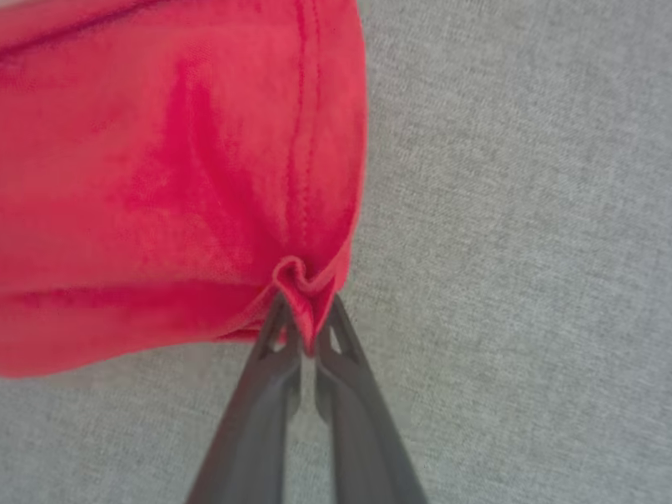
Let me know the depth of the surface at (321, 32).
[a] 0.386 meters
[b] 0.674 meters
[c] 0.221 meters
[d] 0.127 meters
d
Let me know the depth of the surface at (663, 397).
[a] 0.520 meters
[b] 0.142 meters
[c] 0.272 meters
b
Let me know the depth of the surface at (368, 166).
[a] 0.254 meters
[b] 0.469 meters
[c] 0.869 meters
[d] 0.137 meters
d
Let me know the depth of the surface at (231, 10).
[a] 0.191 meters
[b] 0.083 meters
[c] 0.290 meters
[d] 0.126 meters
d
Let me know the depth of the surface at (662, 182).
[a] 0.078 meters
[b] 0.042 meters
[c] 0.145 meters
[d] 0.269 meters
c
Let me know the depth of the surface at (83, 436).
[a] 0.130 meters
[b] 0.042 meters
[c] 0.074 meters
a
